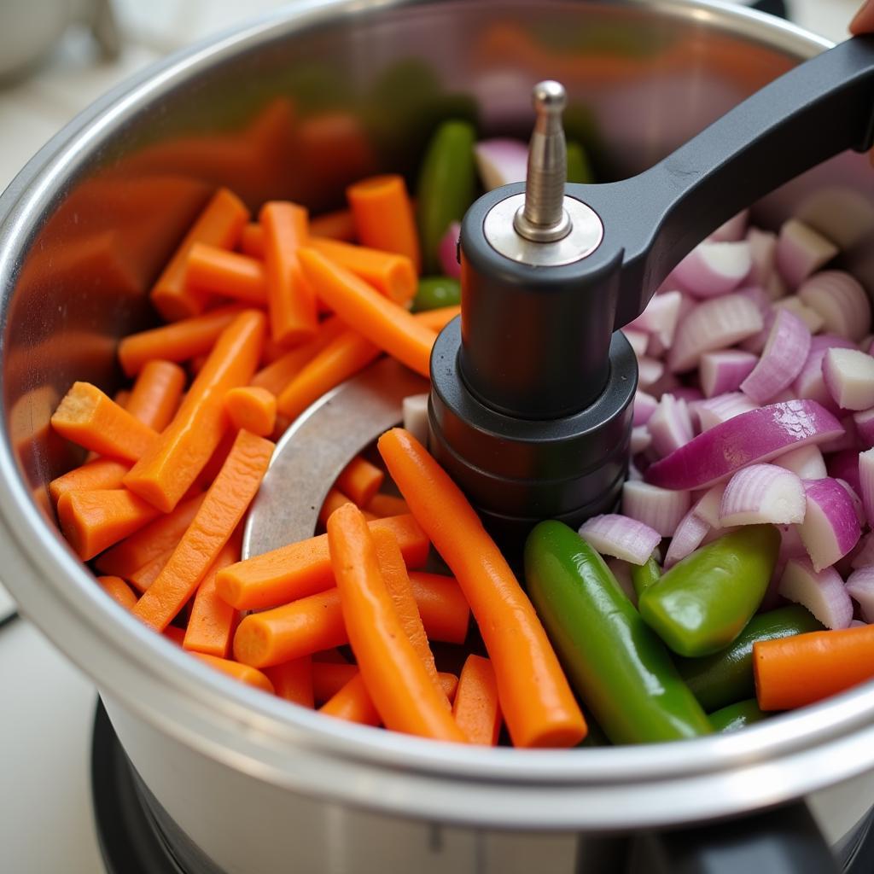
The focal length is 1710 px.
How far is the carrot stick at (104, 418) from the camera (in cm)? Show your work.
Opposite edges: (62, 399), (143, 456)
True size ≈ 2.4 cm
Size in the image = √((143 - 62)² + (456 - 399)²) = 99 px
Distance from the camera = focal length × true size / size in the image = 1710 × 2.4 / 99 = 41.5 cm
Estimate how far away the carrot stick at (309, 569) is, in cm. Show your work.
Opposite edges: (218, 596), (425, 535)
True size ≈ 4.8 cm
Size in the image = √((425 - 218)² + (596 - 535)²) = 216 px
Distance from the camera = focal length × true size / size in the image = 1710 × 4.8 / 216 = 38.0 cm
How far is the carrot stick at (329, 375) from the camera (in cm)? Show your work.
Opposite edges: (277, 413), (370, 342)
True size ≈ 3.0 cm
Size in the image = √((370 - 277)² + (413 - 342)²) = 117 px
Distance from the camera = focal length × true size / size in the image = 1710 × 3.0 / 117 = 43.8 cm
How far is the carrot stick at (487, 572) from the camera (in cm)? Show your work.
Opposite edges: (407, 432), (551, 747)
True size ≈ 7.5 cm
Size in the image = √((551 - 407)² + (747 - 432)²) = 346 px
Distance from the camera = focal length × true size / size in the image = 1710 × 7.5 / 346 = 37.1 cm
